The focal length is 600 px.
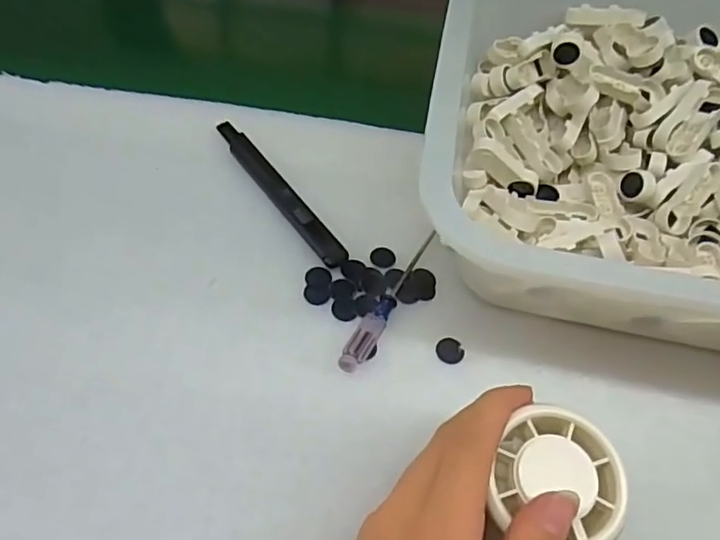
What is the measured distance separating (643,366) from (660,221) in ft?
0.28

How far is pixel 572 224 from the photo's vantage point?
1.068ft

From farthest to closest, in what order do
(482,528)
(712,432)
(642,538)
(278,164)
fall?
(278,164), (712,432), (642,538), (482,528)

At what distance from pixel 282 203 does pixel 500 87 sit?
0.16m

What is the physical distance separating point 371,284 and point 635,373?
0.16 m

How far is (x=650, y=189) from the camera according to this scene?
0.36 meters

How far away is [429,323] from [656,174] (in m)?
0.17

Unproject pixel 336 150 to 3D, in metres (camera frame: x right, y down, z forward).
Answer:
(-0.016, -0.082, 0.407)

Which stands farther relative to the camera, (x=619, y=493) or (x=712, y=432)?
(x=712, y=432)

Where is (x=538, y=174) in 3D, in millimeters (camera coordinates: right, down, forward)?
(107, -57, 360)

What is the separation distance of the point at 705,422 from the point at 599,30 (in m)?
0.26

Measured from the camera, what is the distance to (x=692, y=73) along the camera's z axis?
1.242ft

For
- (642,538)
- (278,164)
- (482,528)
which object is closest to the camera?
(482,528)

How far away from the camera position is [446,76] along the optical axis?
0.33 metres

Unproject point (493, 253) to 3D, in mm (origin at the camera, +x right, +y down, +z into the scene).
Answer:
(67, -8, 300)

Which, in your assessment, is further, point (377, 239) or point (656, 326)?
point (377, 239)

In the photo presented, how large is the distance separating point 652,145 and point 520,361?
16.5cm

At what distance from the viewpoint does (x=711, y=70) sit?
14.78 inches

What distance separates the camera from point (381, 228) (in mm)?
371

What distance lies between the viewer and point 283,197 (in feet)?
1.21

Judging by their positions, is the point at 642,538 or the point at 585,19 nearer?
the point at 642,538

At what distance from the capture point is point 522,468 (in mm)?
232

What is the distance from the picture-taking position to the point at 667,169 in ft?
1.20
